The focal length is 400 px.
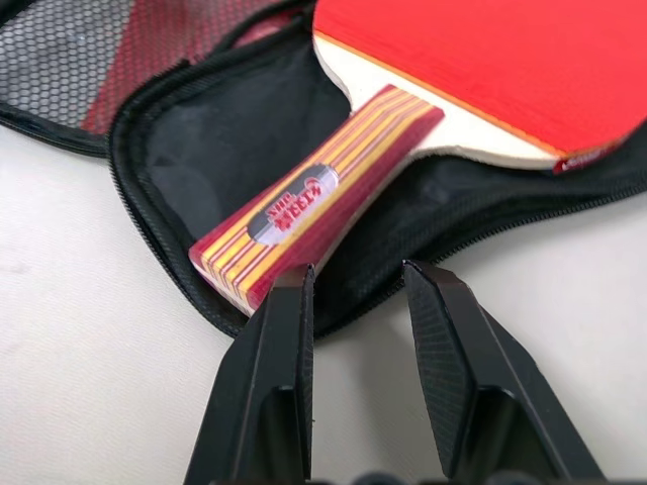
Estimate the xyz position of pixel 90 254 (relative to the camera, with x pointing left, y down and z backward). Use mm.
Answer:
(79, 4, -137)

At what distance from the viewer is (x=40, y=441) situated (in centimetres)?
10.8

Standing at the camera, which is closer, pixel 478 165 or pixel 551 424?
pixel 551 424

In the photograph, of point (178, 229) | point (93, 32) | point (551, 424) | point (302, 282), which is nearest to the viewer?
point (551, 424)

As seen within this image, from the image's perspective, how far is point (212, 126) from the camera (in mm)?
149

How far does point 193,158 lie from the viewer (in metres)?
0.143

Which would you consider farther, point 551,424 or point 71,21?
point 71,21

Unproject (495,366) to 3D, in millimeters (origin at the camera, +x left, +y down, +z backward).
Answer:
(-28, 20, -63)

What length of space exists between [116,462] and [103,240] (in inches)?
2.82

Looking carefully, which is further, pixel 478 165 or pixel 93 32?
pixel 93 32

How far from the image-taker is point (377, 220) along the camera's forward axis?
13.0 cm

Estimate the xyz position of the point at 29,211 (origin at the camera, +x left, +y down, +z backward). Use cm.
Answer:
(10.7, -1.1, -14.7)

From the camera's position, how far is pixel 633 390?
0.358 feet

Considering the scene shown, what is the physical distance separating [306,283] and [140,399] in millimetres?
66

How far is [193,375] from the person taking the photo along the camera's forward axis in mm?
116

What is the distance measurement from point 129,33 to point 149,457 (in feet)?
0.599

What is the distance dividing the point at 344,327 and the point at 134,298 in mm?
68

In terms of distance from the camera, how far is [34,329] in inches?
4.90

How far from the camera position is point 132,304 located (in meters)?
0.127

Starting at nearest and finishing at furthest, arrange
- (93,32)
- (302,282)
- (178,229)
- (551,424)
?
(551,424), (302,282), (178,229), (93,32)

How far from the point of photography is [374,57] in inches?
6.00
